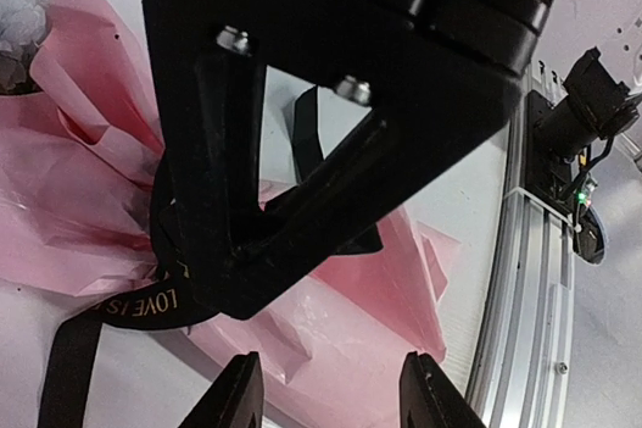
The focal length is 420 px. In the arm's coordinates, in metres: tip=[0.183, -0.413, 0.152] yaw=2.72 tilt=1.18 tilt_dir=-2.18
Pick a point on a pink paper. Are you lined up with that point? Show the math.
Pink paper: pixel (56, 164)
Where the gripper would land if lowered vertically: (229, 408)
Gap right in the picture ≈ -0.110 m
Gap up in the picture ≈ 0.082 m
Picture right, in the arm's axes = (cos(yaw), sin(yaw)) = (cos(2.72), sin(2.72)) = (-0.912, 0.409)
Picture up, in the arm's axes = (-sin(yaw), cos(yaw)) = (-0.409, -0.912)
Move = gap right · picture right + gap up · picture up = -0.110 · (-0.912, 0.409) + 0.082 · (-0.409, -0.912) = (0.067, -0.120) m
Goal = tip + move = (0.183, -0.413) + (0.067, -0.120) = (0.250, -0.533) m
Distance to move = √(0.067² + (-0.120)²) = 0.137 m
Lined up (within 0.02 m)? 0.137 ≥ 0.02, so no
